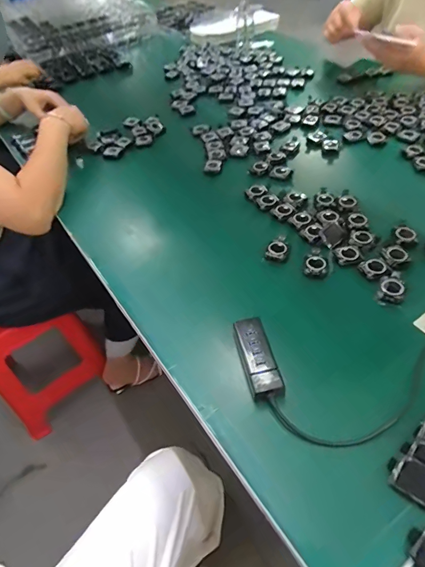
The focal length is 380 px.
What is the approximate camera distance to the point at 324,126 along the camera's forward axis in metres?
0.86

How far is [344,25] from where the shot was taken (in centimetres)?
90.4

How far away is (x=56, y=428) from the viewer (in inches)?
47.71

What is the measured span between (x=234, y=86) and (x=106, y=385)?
99.8cm

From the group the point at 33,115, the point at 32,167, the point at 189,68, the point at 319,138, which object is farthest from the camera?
the point at 189,68

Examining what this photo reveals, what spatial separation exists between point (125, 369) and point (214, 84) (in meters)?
0.92

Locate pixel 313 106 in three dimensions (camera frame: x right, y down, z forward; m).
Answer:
(0.249, -0.435, 0.926)

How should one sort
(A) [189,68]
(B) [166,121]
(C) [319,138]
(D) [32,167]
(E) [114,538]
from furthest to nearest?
(A) [189,68]
(B) [166,121]
(C) [319,138]
(D) [32,167]
(E) [114,538]

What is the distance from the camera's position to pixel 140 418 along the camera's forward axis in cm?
131.2

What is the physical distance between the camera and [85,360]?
47.36 inches

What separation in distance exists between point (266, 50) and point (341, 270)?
96.9cm

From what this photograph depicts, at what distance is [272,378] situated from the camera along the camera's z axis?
0.44 m

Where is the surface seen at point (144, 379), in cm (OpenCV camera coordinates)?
(-23.1, 32.7, 128.7)

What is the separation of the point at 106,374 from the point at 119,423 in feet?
0.63

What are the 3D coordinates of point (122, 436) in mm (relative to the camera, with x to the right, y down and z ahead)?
(-311, 528, 1303)

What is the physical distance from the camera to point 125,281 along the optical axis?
45.27 inches

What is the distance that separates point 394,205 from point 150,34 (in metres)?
1.21

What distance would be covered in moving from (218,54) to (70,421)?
1278 mm

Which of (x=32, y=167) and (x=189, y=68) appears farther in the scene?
(x=189, y=68)

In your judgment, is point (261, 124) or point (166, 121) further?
point (166, 121)

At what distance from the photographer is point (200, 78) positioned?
3.638 ft

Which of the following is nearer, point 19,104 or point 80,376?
point 19,104

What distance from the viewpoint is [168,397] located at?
1.33 metres
